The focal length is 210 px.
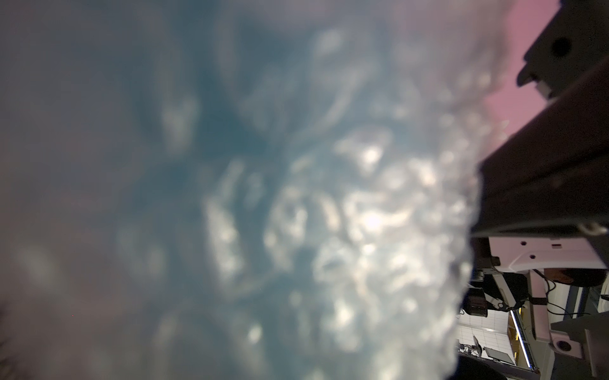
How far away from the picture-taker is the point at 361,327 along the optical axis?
0.527 feet

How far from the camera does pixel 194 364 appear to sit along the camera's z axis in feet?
0.254

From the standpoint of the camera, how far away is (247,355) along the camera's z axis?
0.099m

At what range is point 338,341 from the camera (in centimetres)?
14.1

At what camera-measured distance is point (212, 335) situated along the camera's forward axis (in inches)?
3.20

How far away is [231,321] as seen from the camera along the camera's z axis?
89 millimetres

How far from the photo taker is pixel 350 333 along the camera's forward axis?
0.273 ft

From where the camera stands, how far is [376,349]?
16.3 centimetres
